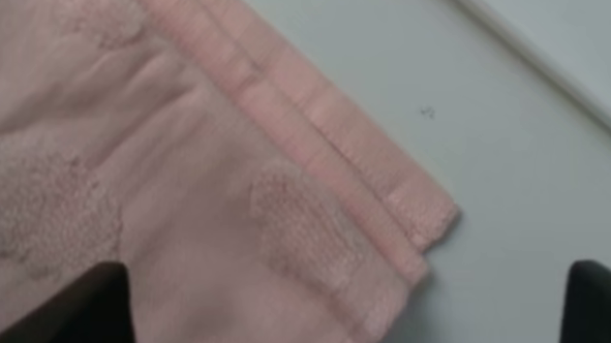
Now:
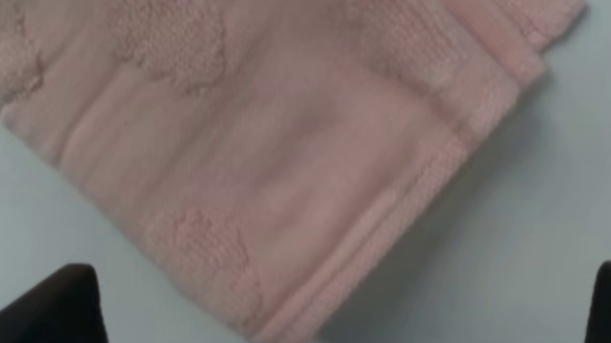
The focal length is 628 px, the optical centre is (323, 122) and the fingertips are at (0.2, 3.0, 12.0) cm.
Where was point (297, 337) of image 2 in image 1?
out of view
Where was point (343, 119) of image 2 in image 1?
[238, 319]
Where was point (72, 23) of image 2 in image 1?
out of view
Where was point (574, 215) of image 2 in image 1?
out of view
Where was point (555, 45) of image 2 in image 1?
[435, 247]
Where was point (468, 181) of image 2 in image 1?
out of view
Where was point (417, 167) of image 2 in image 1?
out of view
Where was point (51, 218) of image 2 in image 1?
out of view
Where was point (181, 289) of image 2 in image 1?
out of view
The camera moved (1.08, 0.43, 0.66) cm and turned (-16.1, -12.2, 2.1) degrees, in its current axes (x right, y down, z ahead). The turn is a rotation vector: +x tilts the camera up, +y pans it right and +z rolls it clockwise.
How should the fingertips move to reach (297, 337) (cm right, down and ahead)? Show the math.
Match in image 1: out of view, so can't triangulate
Depth by eye ≈ 17.0 cm
Right of the camera = (x - centre x) * depth / focal length = (297 - 323) * 17.0 / 628 = -0.7 cm
Down from the camera = (y - centre y) * depth / focal length = (337 - 122) * 17.0 / 628 = 5.8 cm
Offset = (right, down, depth) - fingertips = (-0.7, 5.8, 17.0) - (0.2, 3.0, 12.0) = (-0.9, 2.8, 5.0) cm
Would closing now pinch that exact spot? no
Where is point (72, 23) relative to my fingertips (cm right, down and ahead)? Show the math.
Match in image 1: out of view, so can't triangulate
Depth by eye ≈ 18.1 cm
Right of the camera = (x - centre x) * depth / focal length = (72 - 323) * 18.1 / 628 = -7.2 cm
Down from the camera = (y - centre y) * depth / focal length = (23 - 122) * 18.1 / 628 = -2.9 cm
Offset = (right, down, depth) - fingertips = (-7.2, -2.9, 18.1) - (0.2, 3.0, 12.0) = (-7.4, -5.9, 6.1) cm
Would closing now pinch that exact spot? no
